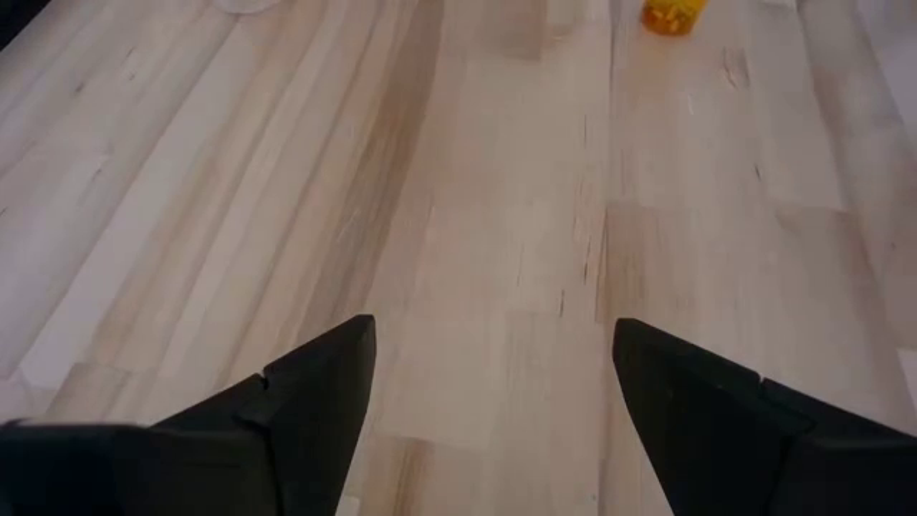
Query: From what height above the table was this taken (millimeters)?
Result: 208
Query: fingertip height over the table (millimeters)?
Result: 102
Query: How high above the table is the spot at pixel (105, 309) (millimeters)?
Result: 0
